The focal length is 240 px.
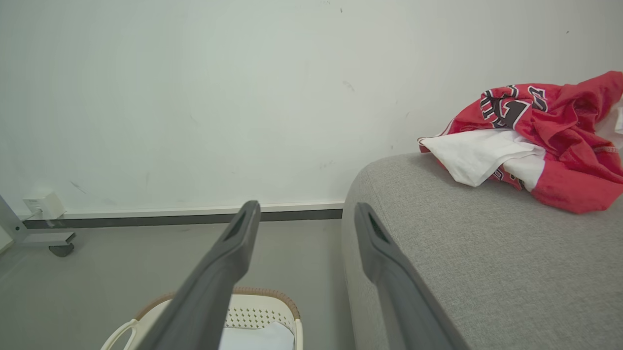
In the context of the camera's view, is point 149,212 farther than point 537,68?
Yes

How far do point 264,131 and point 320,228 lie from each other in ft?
1.185

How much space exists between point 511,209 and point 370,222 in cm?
27.6

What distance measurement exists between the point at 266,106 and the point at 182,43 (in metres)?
0.239

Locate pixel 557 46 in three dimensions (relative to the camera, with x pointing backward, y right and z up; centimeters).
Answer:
(-57.6, 59.9, 31.5)

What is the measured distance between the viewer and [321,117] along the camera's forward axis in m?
0.672

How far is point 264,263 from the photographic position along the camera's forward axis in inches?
26.81

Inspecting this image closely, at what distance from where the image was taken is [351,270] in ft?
1.308

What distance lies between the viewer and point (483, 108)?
1.091ft

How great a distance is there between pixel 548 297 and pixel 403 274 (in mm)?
215

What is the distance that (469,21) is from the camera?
56.1cm

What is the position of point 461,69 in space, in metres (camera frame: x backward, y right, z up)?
(-0.610, 0.371, 0.263)

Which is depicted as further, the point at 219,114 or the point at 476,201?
the point at 219,114

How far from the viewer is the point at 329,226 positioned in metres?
0.806

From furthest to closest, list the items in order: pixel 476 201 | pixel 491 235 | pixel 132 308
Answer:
pixel 132 308 → pixel 476 201 → pixel 491 235

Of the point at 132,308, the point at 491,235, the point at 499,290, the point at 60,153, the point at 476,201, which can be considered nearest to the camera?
the point at 499,290

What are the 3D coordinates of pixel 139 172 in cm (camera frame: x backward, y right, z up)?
(-75.3, -54.6, 1.0)

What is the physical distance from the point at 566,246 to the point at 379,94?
51.1 cm

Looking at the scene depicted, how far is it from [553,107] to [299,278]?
23.45 inches

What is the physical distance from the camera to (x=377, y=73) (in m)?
0.618

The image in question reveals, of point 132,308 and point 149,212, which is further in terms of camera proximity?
point 149,212

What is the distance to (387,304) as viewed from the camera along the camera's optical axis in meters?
0.069

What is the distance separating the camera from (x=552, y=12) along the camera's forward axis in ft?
1.786
